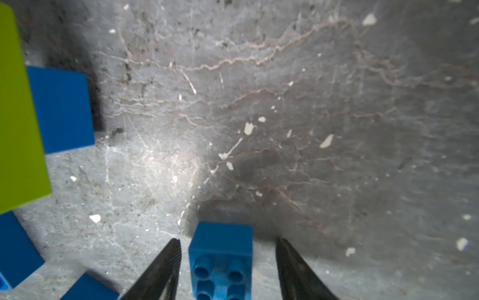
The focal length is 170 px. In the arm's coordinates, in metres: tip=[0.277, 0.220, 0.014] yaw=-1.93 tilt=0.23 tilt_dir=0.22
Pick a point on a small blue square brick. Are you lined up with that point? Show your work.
Small blue square brick: at (220, 259)
Spot straight below the gripper: (232, 246)
Offset right in the picture ≈ -0.005 m
Offset up in the picture ≈ 0.004 m
Picture right, in the arm's axes = (cos(yaw), sin(yaw)) = (cos(-1.93), sin(-1.93)) = (-0.352, -0.936)
Picture up, in the arm's axes = (-sin(yaw), cos(yaw)) = (0.936, -0.352)
Move = offset right * picture right + offset up * picture up = -0.005 * (-0.352, -0.936) + 0.004 * (0.936, -0.352) = (0.006, 0.003) m
Goal = tip + move = (0.277, 0.220) + (0.006, 0.003) = (0.283, 0.223) m
Distance to move = sqrt(0.006^2 + 0.003^2) = 0.007 m
Lined up (within 0.02 m)? 0.007 < 0.02, so yes
